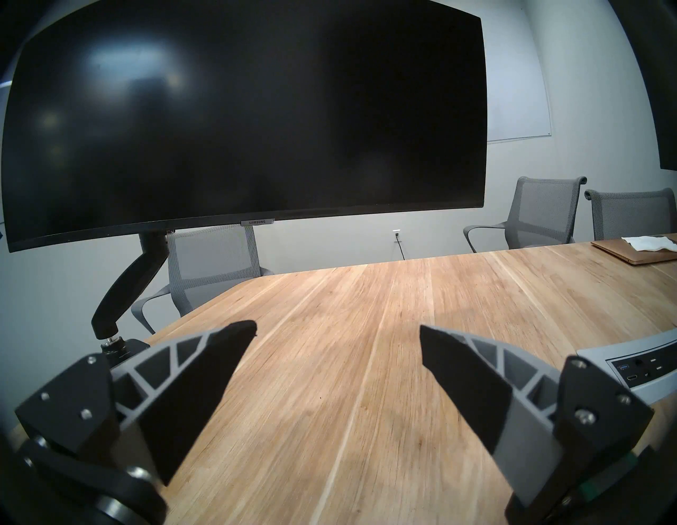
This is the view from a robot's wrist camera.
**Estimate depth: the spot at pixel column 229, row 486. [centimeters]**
19.4 cm

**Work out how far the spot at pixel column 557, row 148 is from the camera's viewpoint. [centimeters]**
186.5 cm

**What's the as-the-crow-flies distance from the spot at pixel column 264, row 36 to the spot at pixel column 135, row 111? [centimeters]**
19.8 cm

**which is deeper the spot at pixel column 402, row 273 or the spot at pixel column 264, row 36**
the spot at pixel column 402, row 273

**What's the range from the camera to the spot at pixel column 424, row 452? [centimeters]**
20.5 cm

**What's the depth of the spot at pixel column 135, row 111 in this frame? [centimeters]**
29.0 cm

